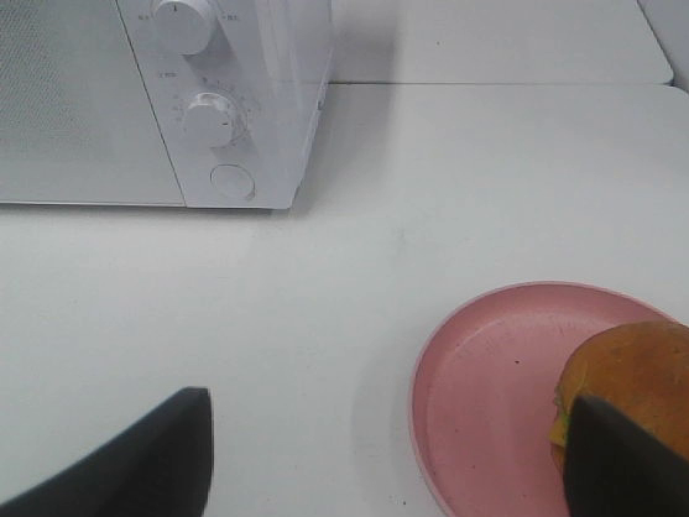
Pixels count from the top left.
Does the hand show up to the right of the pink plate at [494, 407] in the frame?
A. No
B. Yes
A.
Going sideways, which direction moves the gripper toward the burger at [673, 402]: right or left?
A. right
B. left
A.
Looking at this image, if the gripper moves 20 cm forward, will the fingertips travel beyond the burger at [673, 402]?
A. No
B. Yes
B.
